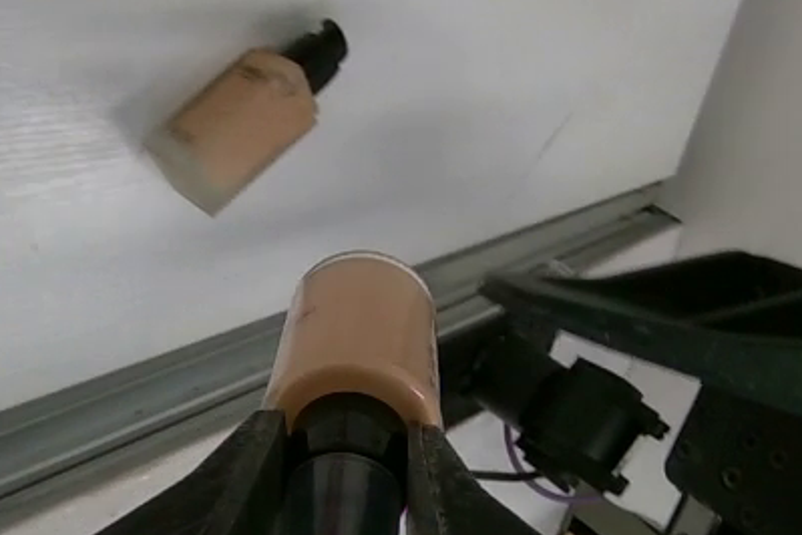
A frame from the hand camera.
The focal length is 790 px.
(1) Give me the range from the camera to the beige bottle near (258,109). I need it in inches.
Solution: Looks like 12.8 inches.
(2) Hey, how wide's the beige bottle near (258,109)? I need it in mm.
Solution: Approximately 41 millimetres.
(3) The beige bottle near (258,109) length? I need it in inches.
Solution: I'd guess 3.9 inches.
